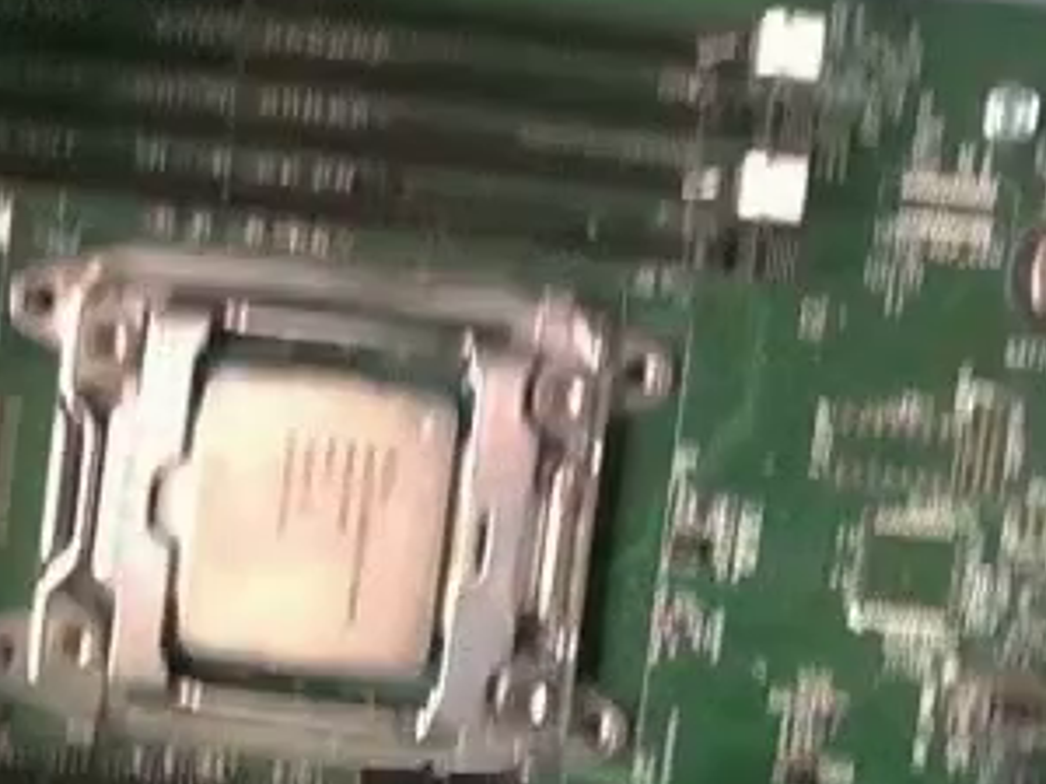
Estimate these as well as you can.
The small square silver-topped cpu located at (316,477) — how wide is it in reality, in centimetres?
3.9 cm
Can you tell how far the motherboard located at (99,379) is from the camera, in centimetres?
21.4 cm
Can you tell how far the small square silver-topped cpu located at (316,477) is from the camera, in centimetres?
21.0 cm
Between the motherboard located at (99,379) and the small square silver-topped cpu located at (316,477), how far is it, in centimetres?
3.7 cm
